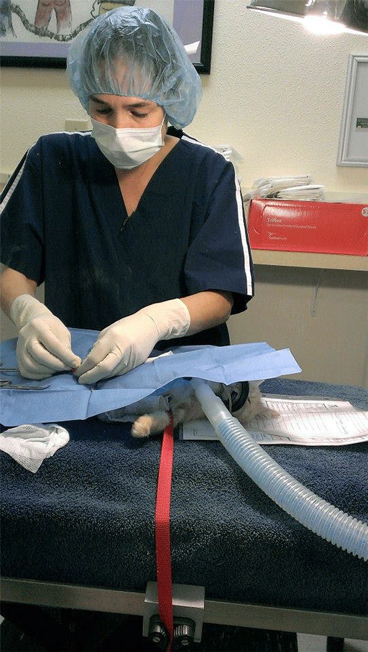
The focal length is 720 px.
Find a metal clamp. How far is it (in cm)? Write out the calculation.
Position in the image: (181, 615)
Edges: (147, 637), (204, 593)
Size in the image = sqrt((204 - 147)**2 + (637 - 593)**2) = 72 px
Actual size ~ 11.2 cm
Distance from the camera = focal length * actual size / size in the image = 720 * 11.2 / 72 = 112.0 cm
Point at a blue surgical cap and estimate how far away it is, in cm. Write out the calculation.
Position in the image: (135, 63)
Edges: (75, 38), (200, 90)
Size in the image = sqrt((200 - 75)**2 + (90 - 38)**2) = 135 px
Actual size ~ 29.7 cm
Distance from the camera = focal length * actual size / size in the image = 720 * 29.7 / 135 = 158.4 cm
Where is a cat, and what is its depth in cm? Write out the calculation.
Position in the image: (194, 411)
Edges: (133, 423), (261, 396)
Size in the image = sqrt((261 - 133)**2 + (423 - 396)**2) = 131 px
Actual size ~ 25.0 cm
Distance from the camera = focal length * actual size / size in the image = 720 * 25.0 / 131 = 137.4 cm
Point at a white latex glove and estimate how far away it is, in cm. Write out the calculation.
Position in the image: (133, 340)
Edges: (77, 376), (185, 305)
Size in the image = sqrt((185 - 77)**2 + (376 - 305)**2) = 129 px
Actual size ~ 26.8 cm
Distance from the camera = focal length * actual size / size in the image = 720 * 26.8 / 129 = 149.6 cm
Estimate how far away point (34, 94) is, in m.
1.820
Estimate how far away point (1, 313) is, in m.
1.762
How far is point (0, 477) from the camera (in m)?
1.216
